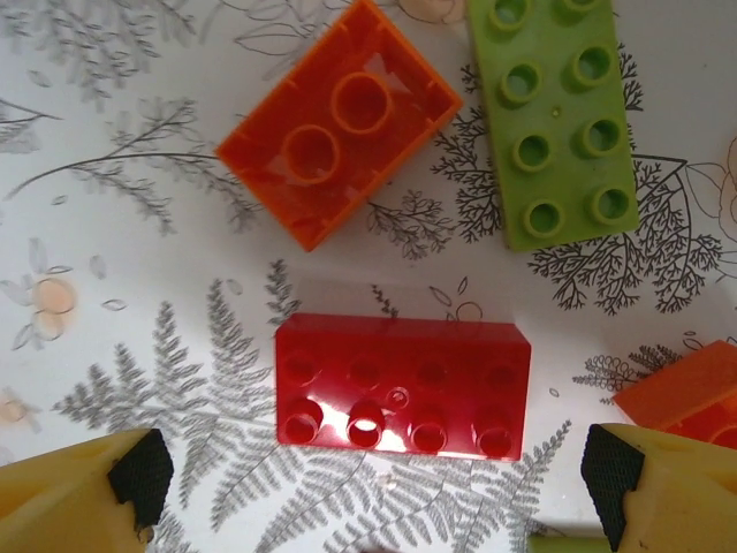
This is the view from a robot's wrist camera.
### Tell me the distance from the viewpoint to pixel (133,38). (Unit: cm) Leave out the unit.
12.1

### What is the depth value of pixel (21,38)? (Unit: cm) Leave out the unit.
12.4

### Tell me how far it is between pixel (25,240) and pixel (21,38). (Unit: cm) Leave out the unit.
5.7

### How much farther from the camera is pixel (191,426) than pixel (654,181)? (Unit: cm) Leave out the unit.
2.5

